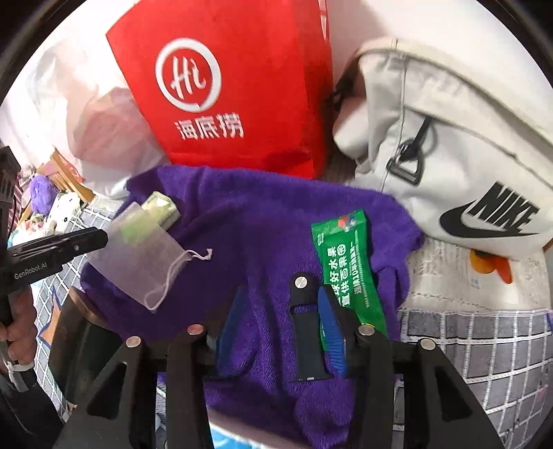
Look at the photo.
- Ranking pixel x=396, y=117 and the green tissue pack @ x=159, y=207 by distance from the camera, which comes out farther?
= green tissue pack @ x=159, y=207
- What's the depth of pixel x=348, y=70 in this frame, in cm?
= 16.2
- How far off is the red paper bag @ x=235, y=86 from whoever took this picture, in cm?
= 15.2
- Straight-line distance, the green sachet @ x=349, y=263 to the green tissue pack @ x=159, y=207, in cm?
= 21.8
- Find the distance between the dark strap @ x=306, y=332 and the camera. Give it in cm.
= 15.8
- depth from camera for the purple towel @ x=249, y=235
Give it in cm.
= 21.8
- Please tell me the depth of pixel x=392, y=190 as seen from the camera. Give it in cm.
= 17.2
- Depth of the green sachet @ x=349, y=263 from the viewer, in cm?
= 16.9
